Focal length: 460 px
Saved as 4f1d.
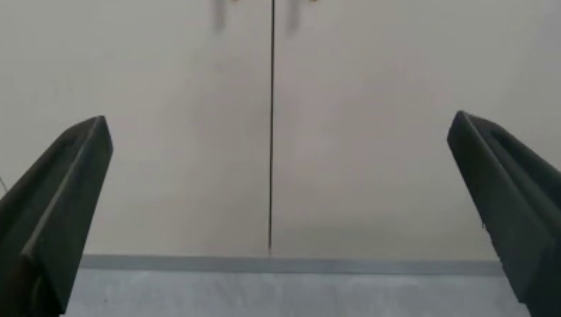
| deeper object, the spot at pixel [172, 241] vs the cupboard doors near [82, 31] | spot at pixel [172, 241] |
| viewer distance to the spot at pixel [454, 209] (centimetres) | 65.6 |
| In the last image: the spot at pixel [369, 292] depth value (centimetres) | 80.0 |
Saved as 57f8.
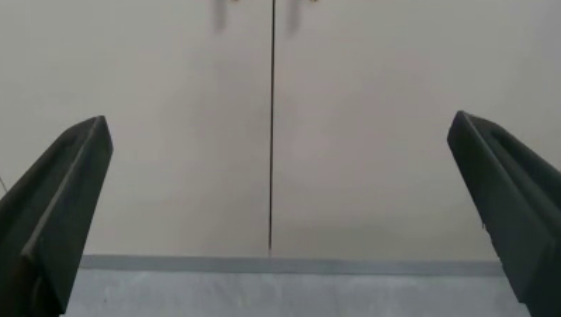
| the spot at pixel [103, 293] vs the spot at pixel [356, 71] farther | spot at pixel [103, 293] |
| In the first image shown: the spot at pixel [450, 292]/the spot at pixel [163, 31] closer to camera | spot at pixel [163, 31] |
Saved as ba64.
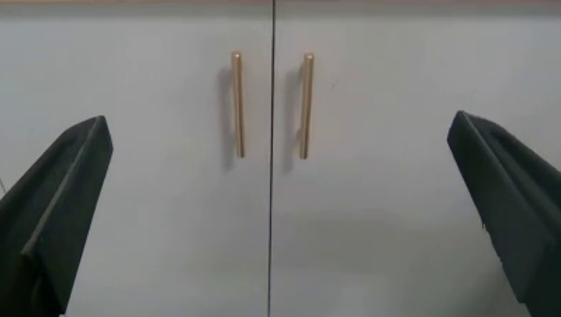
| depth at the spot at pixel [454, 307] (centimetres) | 80.4 |
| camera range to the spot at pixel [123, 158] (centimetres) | 56.3 |
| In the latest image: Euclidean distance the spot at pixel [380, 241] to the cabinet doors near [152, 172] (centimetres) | 34.0 |
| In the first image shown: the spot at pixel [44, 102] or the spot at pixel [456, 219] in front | spot at pixel [44, 102] |
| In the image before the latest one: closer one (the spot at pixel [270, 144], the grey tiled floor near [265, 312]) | spot at pixel [270, 144] |
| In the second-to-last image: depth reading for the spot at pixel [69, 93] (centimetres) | 50.8 |
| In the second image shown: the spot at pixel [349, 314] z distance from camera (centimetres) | 76.9 |
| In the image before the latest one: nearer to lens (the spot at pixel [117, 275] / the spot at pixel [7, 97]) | spot at pixel [7, 97] |
